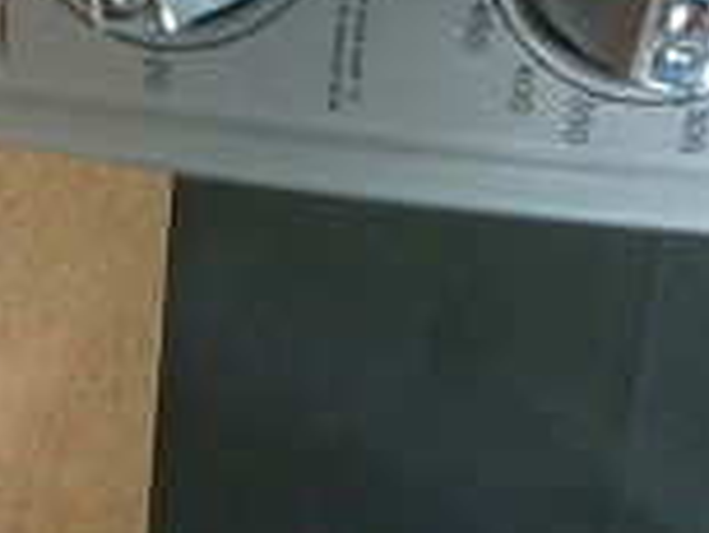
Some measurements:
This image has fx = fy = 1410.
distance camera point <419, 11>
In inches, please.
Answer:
6.9
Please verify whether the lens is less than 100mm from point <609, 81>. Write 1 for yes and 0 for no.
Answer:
0
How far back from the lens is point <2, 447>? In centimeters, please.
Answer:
44.8
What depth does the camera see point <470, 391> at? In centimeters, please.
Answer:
56.5
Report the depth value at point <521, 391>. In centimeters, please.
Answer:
56.0
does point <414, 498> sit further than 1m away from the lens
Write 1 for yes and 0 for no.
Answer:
0
